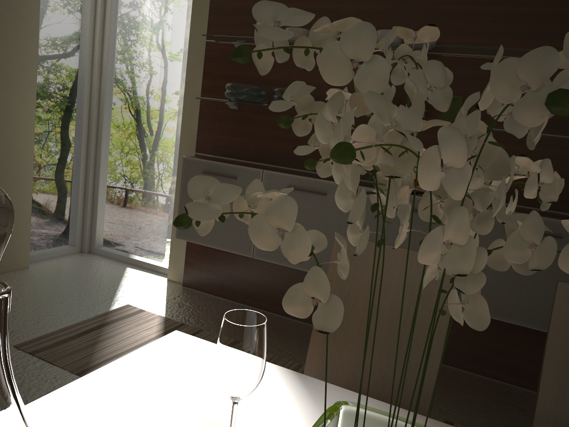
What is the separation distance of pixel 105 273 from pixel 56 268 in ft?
1.24

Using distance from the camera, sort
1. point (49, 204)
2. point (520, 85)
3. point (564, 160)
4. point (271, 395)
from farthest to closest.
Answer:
point (49, 204) > point (564, 160) > point (271, 395) > point (520, 85)

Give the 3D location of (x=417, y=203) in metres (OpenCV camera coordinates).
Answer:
(0.72, -0.06, 2.68)

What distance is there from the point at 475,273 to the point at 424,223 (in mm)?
2405

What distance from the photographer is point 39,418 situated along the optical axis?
795mm

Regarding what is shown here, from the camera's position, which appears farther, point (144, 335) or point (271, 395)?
point (144, 335)

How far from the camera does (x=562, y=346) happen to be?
1.19m

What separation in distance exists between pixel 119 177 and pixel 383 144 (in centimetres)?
420

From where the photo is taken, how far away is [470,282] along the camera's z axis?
0.35m

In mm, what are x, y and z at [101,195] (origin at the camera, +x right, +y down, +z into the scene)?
(-1607, -154, 4326)

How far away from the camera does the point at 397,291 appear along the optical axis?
4.43 ft

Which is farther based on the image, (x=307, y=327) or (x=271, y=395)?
(x=307, y=327)

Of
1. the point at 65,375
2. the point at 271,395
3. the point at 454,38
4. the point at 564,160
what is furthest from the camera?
the point at 454,38

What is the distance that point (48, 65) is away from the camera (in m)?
3.78

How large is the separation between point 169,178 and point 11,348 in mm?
1796

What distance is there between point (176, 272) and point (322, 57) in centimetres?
374

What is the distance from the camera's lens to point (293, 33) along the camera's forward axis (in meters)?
0.31

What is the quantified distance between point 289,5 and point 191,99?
0.99 m

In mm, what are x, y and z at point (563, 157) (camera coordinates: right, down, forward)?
(1505, -305, 2661)

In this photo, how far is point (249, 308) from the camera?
3571 mm

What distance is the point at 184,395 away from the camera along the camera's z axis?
3.00 ft

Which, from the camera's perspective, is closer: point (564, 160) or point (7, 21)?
point (564, 160)

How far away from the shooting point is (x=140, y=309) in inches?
129
